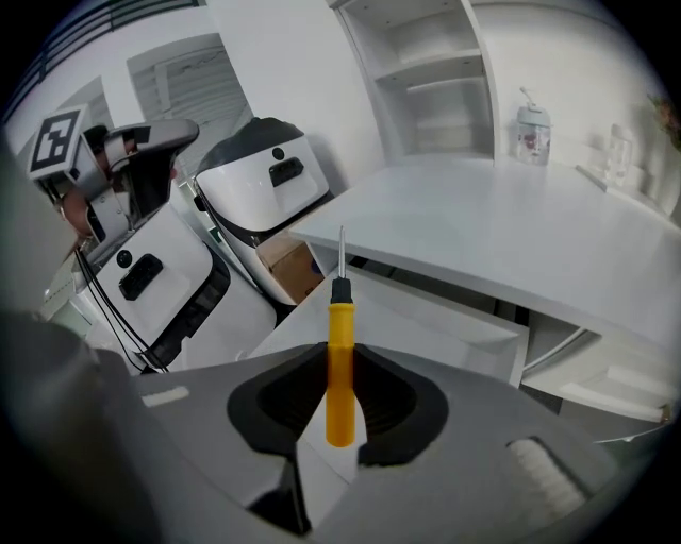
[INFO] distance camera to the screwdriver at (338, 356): 3.9 in.
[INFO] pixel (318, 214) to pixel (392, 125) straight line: 13.5 in.
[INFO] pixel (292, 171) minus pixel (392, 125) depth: 9.4 in.
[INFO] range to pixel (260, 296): 27.8 in.
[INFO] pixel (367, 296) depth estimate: 13.3 in.
